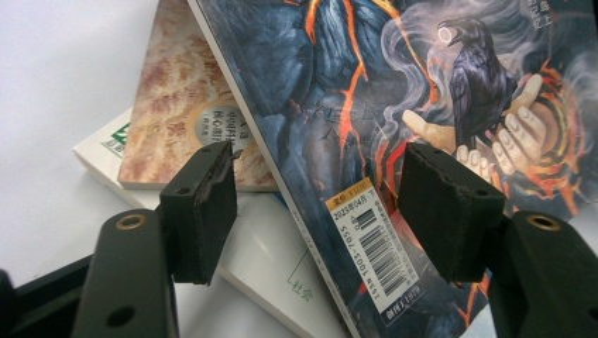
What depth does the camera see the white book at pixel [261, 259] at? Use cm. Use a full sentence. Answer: The distance between the lens and the white book at pixel [261, 259] is 11.1 centimeters.
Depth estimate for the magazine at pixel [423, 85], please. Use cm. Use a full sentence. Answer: The z-distance from the camera to the magazine at pixel [423, 85] is 11.9 centimeters.
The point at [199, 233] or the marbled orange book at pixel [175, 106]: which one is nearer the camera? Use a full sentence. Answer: In this photo, of the point at [199, 233] and the marbled orange book at pixel [175, 106], the one closer to the camera is the point at [199, 233].
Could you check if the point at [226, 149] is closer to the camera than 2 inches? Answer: No
